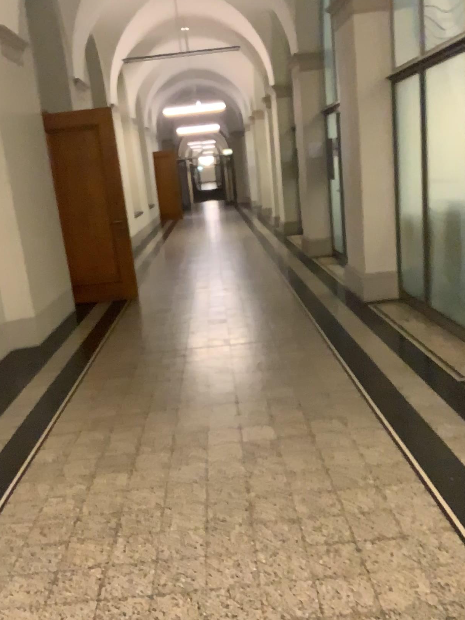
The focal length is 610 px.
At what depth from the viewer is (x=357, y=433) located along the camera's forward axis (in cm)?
344

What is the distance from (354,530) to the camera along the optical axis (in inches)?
99.4

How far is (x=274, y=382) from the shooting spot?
4.37 metres

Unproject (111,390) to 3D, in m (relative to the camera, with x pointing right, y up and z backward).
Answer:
(-0.88, -0.59, -4.47)

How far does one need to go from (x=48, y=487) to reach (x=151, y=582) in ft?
3.41

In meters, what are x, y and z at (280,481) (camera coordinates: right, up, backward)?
(0.23, -0.84, -2.97)

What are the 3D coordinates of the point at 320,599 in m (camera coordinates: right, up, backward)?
(0.31, -1.02, -2.15)

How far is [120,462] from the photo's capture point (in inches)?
131

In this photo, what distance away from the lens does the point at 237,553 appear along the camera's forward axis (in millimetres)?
2448

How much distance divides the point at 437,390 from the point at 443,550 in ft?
5.44

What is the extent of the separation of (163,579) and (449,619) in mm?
1027

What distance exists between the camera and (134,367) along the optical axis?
16.1ft

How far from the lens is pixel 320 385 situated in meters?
4.24

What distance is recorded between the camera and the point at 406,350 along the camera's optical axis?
471cm

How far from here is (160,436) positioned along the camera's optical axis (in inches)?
143

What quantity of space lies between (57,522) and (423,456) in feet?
5.91
